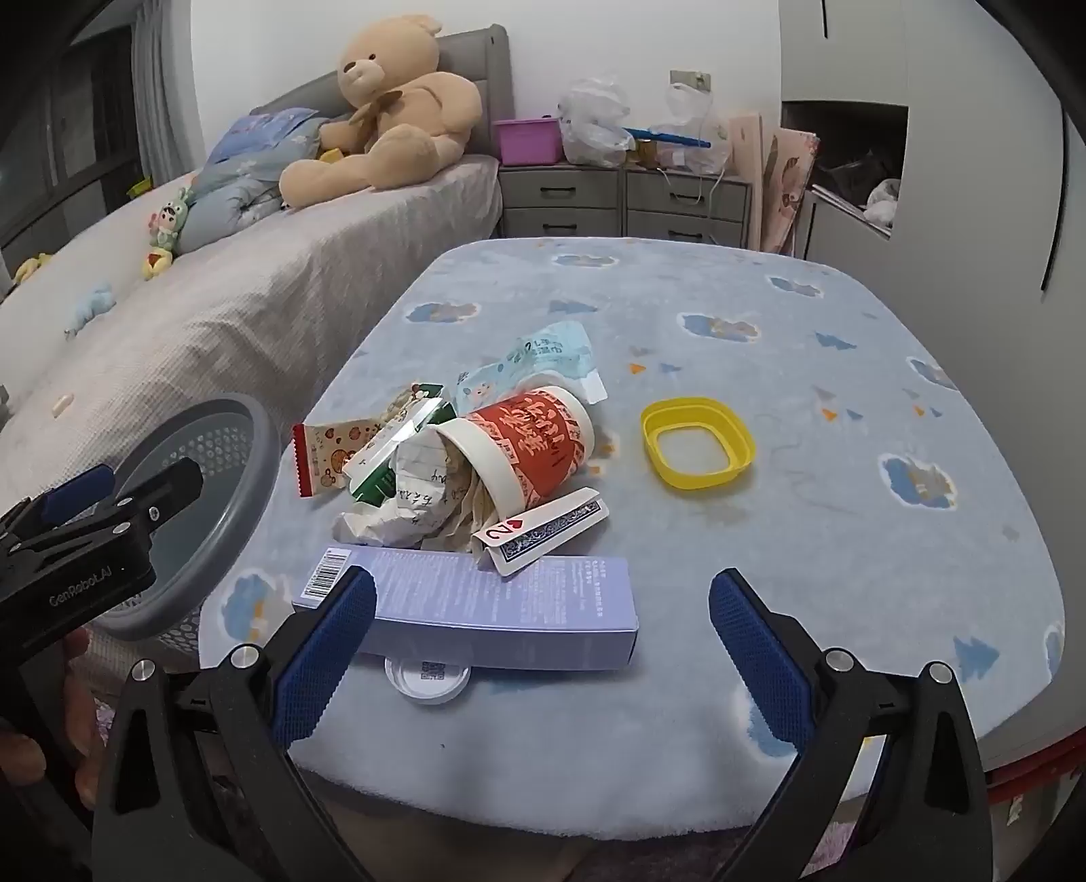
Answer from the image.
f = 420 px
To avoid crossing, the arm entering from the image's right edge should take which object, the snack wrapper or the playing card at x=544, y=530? the playing card
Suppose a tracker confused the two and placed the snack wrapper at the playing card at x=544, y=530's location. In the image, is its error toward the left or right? right
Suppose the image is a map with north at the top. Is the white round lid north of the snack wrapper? no
